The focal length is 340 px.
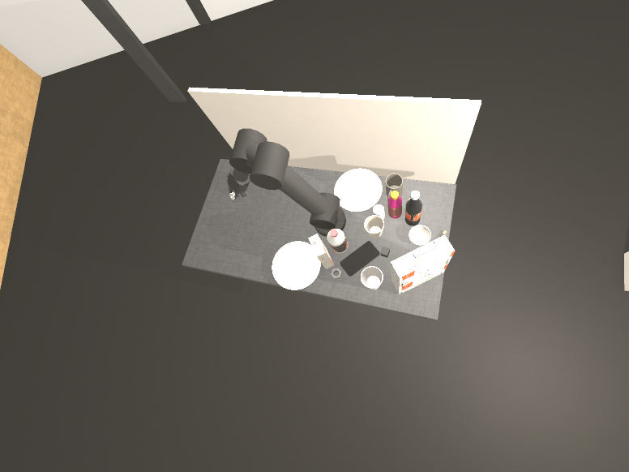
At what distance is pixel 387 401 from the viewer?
2.04 m

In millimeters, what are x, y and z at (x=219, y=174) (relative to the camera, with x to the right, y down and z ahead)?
(-475, -306, 1716)

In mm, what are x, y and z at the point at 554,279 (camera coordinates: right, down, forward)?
(1448, 262, 2061)

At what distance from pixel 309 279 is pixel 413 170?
720 millimetres

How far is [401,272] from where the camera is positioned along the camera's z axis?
106.8cm

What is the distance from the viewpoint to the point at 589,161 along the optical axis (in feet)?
7.37

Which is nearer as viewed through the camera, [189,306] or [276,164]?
[276,164]

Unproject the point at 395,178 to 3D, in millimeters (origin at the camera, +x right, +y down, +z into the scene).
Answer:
(336, -238, 1426)

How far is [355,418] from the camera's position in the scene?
6.719ft

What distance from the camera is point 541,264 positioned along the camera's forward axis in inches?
82.83

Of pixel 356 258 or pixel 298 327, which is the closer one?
pixel 356 258

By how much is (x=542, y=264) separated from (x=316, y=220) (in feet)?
5.29

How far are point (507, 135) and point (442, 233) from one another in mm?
1558

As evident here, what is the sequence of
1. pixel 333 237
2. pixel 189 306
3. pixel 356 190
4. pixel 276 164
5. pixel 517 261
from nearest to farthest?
1. pixel 276 164
2. pixel 333 237
3. pixel 356 190
4. pixel 517 261
5. pixel 189 306

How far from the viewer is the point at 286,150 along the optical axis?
1.10 meters

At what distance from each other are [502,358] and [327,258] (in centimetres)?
138.8

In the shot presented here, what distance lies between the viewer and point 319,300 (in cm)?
233.8

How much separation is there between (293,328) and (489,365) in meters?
1.22

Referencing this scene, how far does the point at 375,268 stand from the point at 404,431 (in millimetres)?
1247

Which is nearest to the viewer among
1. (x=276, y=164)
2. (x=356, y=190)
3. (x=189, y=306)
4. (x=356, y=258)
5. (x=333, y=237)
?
(x=276, y=164)

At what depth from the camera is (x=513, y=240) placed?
218.8 centimetres

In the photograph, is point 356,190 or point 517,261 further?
point 517,261

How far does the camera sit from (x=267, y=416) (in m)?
2.16
